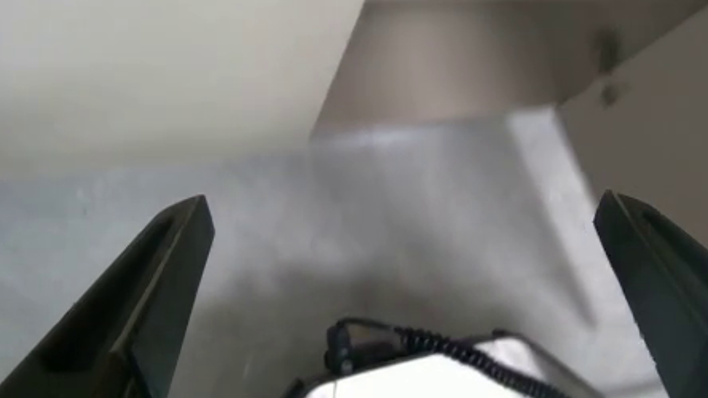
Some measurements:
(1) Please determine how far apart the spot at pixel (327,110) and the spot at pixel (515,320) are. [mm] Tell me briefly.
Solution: Between the spot at pixel (327,110) and the spot at pixel (515,320), the distance is 442 millimeters.
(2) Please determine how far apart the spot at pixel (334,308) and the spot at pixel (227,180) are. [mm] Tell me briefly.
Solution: Between the spot at pixel (334,308) and the spot at pixel (227,180), the distance is 241 millimeters.
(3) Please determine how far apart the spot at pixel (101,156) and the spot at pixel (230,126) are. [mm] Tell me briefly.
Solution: Between the spot at pixel (101,156) and the spot at pixel (230,126), the distance is 144 millimeters.
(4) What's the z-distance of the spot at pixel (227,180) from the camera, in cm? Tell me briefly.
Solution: In camera coordinates, the spot at pixel (227,180) has a depth of 75.6 centimeters.
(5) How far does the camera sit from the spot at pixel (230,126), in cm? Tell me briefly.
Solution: The z-distance from the camera to the spot at pixel (230,126) is 55.0 centimeters.
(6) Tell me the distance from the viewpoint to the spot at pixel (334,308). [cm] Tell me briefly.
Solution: Relative to the camera, the spot at pixel (334,308) sits at a depth of 74.7 centimeters.
